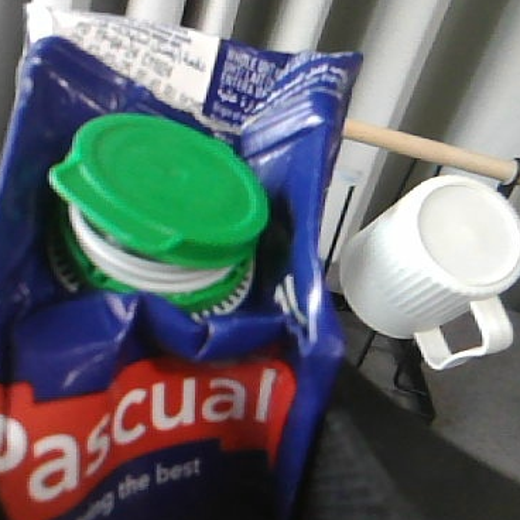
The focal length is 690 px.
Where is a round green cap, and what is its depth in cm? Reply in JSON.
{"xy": [167, 190], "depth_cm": 8.5}
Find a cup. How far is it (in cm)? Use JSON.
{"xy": [437, 257], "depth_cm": 39.3}
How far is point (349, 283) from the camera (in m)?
0.465
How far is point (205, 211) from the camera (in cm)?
8.5
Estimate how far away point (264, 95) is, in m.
0.103
